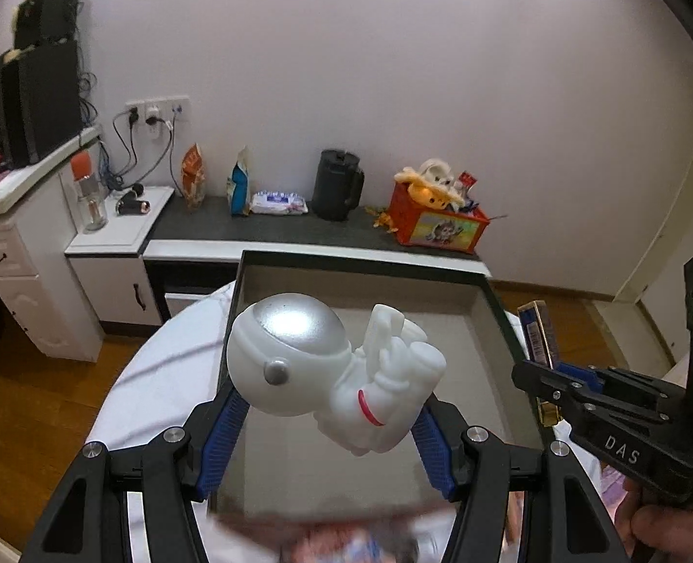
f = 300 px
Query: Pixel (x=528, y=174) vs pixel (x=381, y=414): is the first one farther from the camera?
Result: yes
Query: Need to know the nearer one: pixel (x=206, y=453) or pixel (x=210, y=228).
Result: pixel (x=206, y=453)
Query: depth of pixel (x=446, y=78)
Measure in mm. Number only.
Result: 846
